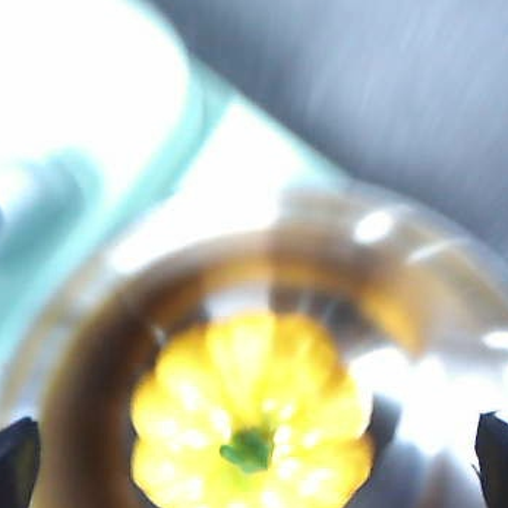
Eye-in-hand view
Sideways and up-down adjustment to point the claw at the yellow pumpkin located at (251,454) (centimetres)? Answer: Shift 0.2 cm to the left and 4.9 cm down.
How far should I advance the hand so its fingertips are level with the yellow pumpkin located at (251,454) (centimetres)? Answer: Roughly 6.3 cm.
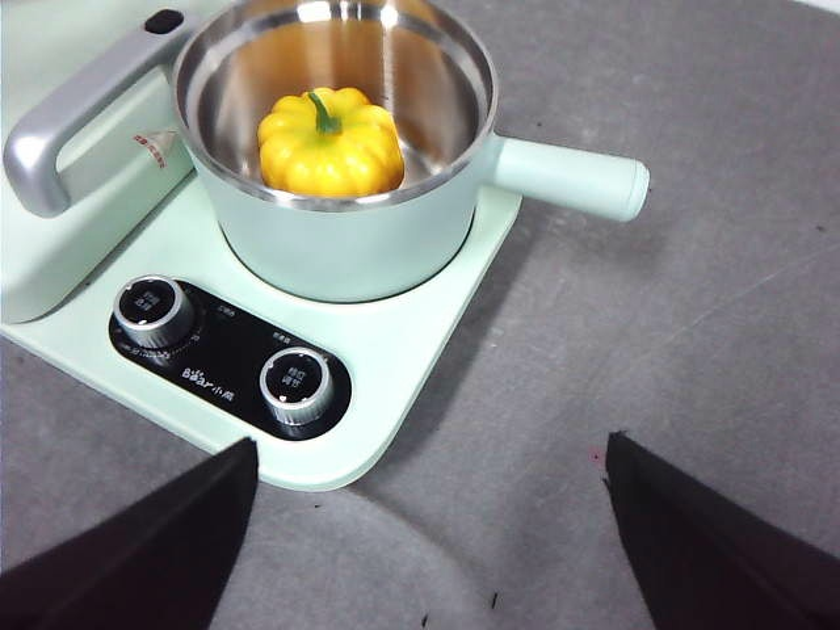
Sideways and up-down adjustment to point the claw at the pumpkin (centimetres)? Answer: Shift 5.4 cm to the left and 4.3 cm up.
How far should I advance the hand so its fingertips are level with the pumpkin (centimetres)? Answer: Roughly 22.4 cm.
